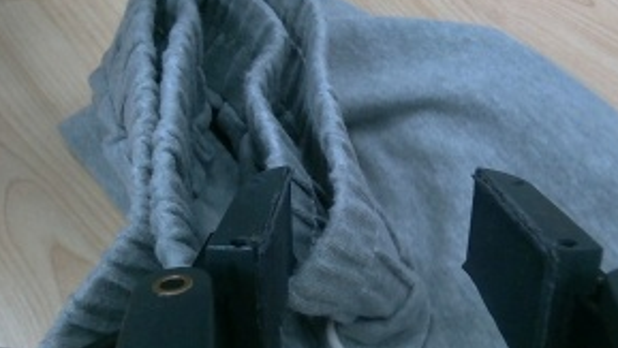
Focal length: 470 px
How long would a straight line from the cloth at (244, 56) to the surface at (165, 272) be?
10.5 cm

Determine the distance from the surface at (428, 167) to the surface at (214, 22).
8.9 cm

The surface at (383, 60) from the surface at (86, 180), distance?
14.4 cm

Range to the cloth at (244, 56)?
16.1 cm

I want to know how far the surface at (165, 272) is from the camera.
7.1 cm

